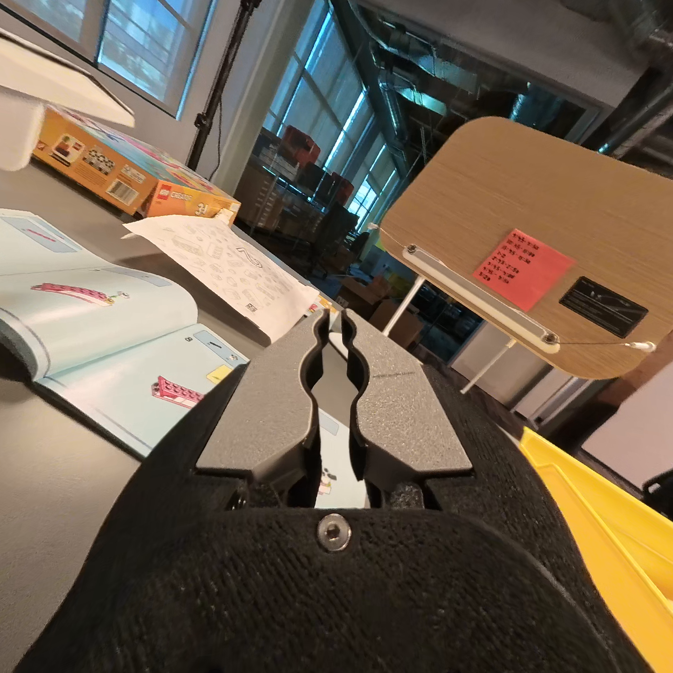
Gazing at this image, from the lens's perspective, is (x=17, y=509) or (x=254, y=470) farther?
(x=17, y=509)

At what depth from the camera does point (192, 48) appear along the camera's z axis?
103.90 inches

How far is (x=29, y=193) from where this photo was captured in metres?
0.289

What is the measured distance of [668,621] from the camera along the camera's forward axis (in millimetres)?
101

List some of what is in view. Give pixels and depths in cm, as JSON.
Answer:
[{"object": "yellow bin", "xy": [600, 528], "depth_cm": 13.1}, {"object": "booklet", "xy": [91, 327], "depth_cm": 16.8}]

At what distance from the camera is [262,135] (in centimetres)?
336.6

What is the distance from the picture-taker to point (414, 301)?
436.5cm

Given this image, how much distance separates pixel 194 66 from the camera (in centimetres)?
267.2

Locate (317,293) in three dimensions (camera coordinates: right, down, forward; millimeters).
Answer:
(-37, -83, 544)

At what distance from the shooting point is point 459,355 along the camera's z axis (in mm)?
3816

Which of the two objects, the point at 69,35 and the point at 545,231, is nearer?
the point at 545,231

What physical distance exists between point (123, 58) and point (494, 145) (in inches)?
134.69

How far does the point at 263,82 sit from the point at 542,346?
12.592ft

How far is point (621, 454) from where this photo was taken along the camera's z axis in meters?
3.617

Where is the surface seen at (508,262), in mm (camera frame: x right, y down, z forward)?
(213, -91, 349)

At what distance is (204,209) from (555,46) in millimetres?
2992

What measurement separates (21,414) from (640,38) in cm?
322.6

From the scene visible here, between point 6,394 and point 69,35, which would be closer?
point 6,394
